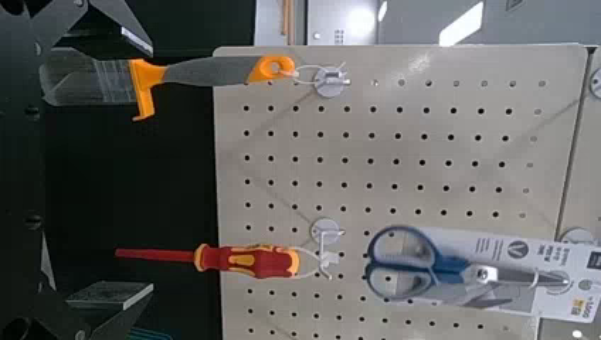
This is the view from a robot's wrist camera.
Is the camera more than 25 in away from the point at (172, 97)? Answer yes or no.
no
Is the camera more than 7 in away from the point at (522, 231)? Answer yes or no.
yes
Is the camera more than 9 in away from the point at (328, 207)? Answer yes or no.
yes
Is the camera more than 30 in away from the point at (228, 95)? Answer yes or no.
no
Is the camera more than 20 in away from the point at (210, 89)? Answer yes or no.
no
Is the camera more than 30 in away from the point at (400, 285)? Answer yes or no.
no
